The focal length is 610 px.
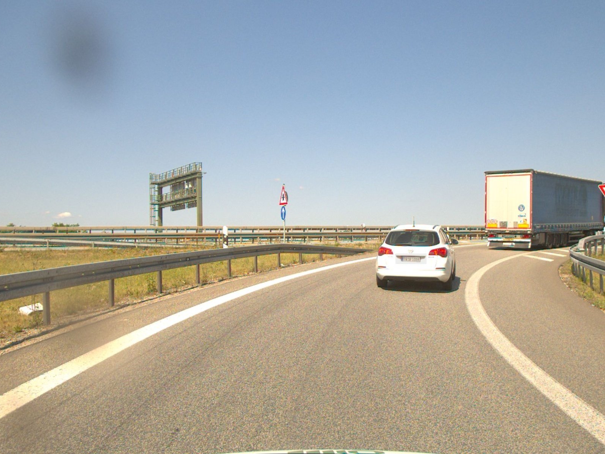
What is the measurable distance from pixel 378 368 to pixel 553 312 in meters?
5.59

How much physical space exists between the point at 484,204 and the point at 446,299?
21357 millimetres

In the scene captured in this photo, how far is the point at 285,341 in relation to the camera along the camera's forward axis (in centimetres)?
771

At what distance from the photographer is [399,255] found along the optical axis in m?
13.5

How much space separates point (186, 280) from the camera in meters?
14.8

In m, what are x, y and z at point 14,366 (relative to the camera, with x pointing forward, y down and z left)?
(5.97, 1.29, 2.81)

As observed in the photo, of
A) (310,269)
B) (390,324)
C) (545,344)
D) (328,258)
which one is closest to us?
(545,344)

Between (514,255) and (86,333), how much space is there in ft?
73.0

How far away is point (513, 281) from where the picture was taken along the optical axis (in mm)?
16102

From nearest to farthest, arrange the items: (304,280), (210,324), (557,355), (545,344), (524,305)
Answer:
1. (557,355)
2. (545,344)
3. (210,324)
4. (524,305)
5. (304,280)

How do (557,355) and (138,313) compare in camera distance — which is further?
(138,313)

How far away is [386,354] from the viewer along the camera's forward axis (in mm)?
7111

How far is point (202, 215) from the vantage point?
77957 mm

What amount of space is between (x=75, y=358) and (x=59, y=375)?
641 mm

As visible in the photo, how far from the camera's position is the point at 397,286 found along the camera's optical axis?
46.7 ft

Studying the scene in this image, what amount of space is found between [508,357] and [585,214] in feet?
117

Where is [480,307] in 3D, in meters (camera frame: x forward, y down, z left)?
(11.28, 1.41, -3.28)

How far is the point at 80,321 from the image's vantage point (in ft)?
28.6

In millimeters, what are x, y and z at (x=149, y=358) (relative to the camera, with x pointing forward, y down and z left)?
(6506, 1331, 1626)

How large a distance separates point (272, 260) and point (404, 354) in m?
14.8

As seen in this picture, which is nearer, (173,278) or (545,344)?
(545,344)

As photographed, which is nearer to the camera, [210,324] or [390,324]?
[210,324]

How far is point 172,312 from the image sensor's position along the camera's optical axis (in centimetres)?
946
